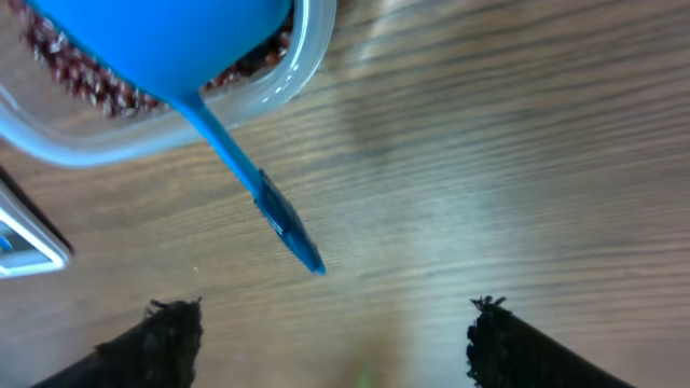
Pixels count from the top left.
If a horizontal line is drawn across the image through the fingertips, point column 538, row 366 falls below it.
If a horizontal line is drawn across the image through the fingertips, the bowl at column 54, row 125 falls above it.
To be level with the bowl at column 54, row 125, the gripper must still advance 8 centimetres.
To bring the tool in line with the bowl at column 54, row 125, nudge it left.
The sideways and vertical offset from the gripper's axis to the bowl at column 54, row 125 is 13 centimetres to the left and 3 centimetres up.
